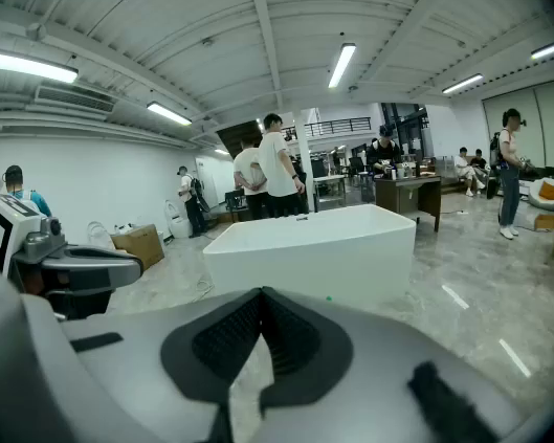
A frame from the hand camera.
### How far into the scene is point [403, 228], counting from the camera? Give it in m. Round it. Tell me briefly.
Seen from the camera, point [403, 228] lies at a depth of 0.87 metres.

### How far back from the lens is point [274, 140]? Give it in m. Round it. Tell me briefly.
The camera is separated from point [274, 140] by 1.48 metres.

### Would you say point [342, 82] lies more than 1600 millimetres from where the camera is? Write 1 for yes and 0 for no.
1

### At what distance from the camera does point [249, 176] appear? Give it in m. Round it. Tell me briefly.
The range from the camera to point [249, 176] is 2.04 metres.

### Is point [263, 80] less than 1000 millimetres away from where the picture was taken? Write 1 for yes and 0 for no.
0

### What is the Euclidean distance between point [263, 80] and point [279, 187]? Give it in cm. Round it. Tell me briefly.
A straight line from point [263, 80] to point [279, 187] would be 248 centimetres long.

